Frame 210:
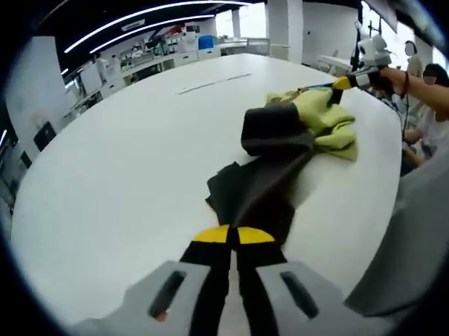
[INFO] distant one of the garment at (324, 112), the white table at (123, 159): The white table
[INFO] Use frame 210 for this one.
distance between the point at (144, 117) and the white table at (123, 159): 16 centimeters
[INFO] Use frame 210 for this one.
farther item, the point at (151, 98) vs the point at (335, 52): The point at (335, 52)
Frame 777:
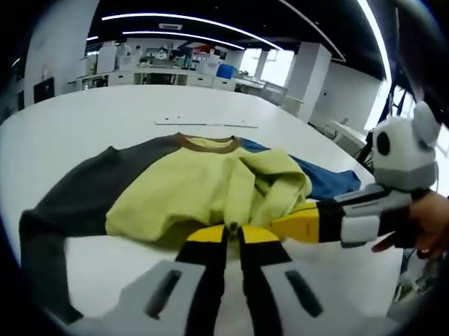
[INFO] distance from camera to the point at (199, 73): 199 centimeters
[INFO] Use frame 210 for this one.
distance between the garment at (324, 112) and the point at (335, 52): 338 centimeters
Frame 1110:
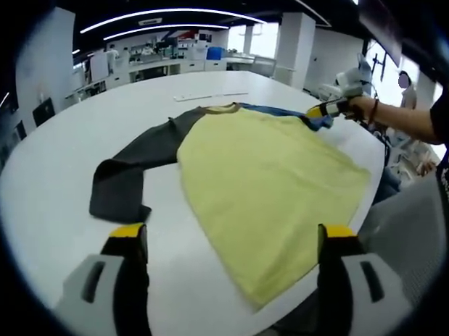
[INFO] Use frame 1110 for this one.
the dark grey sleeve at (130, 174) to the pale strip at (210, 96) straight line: 42 centimeters
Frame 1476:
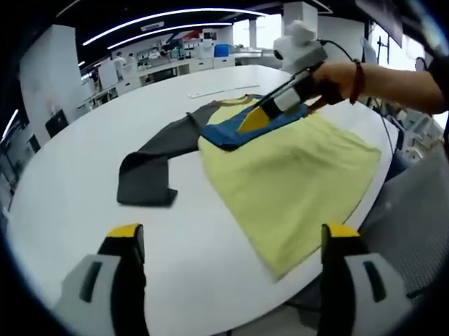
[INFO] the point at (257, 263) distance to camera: 14 centimeters
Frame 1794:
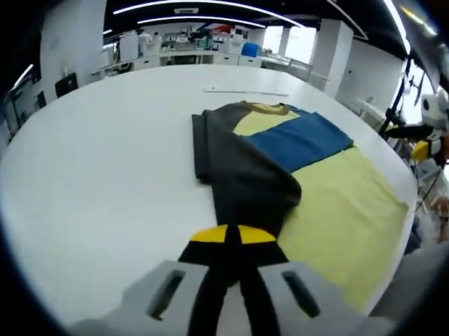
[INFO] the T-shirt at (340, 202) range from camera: 17 centimeters
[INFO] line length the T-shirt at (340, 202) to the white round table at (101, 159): 36 centimeters
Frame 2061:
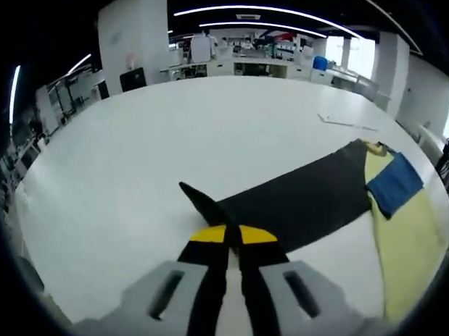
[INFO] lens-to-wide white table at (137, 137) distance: 37 centimeters
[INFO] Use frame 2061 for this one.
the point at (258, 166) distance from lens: 26 centimeters
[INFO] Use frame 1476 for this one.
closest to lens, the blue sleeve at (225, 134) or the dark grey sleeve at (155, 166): The dark grey sleeve
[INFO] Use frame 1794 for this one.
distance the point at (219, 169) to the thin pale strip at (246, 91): 36 centimeters
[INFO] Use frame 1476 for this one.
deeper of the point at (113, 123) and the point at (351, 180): The point at (113, 123)
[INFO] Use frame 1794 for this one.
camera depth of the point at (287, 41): 397 centimeters
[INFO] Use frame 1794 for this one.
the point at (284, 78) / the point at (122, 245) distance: 99 centimeters
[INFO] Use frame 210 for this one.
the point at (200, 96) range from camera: 39 centimeters
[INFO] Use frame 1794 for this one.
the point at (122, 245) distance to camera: 11 centimeters
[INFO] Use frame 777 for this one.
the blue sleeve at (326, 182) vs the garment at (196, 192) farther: The blue sleeve
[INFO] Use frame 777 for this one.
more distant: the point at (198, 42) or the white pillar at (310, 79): The point at (198, 42)
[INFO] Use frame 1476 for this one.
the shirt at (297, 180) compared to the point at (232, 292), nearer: The point at (232, 292)
